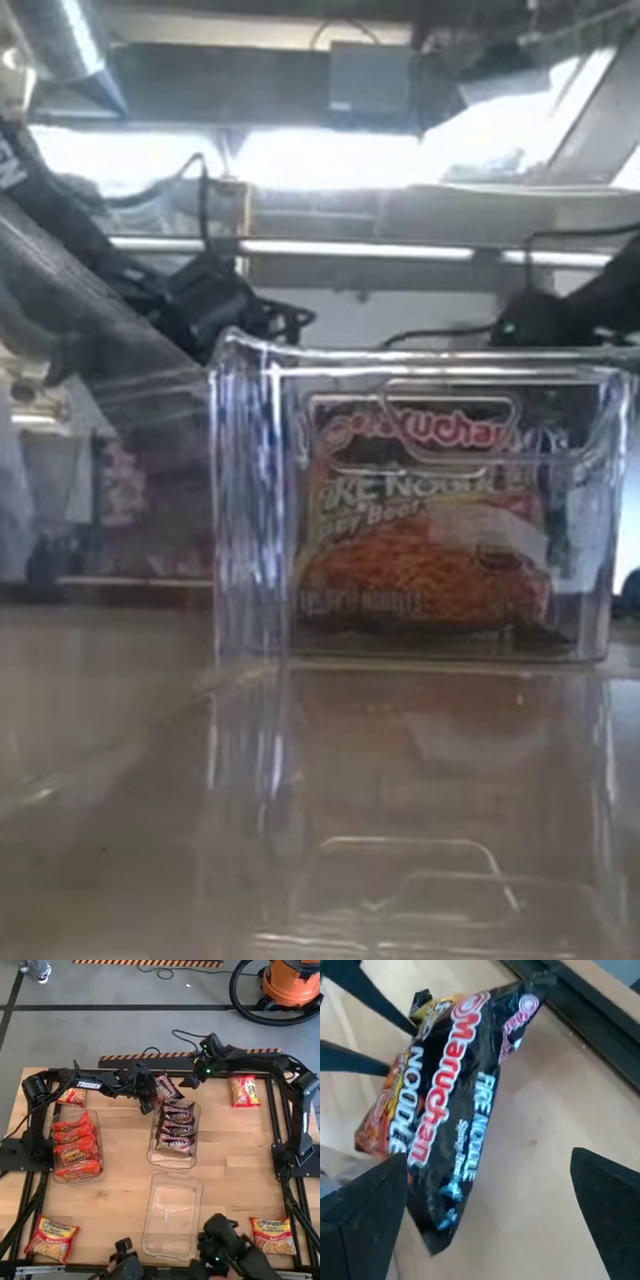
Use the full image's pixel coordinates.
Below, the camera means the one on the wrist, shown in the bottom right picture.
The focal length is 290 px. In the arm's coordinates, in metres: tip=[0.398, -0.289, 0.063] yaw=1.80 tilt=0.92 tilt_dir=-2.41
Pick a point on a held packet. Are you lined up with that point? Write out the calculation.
Held packet: pixel (450, 1101)
Where the gripper would land, going straight down: (533, 1190)
Offset right in the image ≈ -0.026 m
Offset up in the image ≈ 0.040 m
Image right, in the arm's axes = (cos(yaw), sin(yaw)) = (cos(1.80), sin(1.80)) = (-0.227, 0.974)
Image up, in the arm's axes = (-sin(yaw), cos(yaw)) = (-0.974, -0.227)
Move = offset right · image right + offset up · image up = -0.026 · (-0.227, 0.974) + 0.040 · (-0.974, -0.227) = (-0.033, -0.034) m
Goal = tip + move = (0.398, -0.289) + (-0.033, -0.034) = (0.365, -0.323) m
Length of the move = √((-0.033)² + (-0.034)²) = 0.047 m
Lined up (within 0.02 m)? 0.047 ≥ 0.02, so no
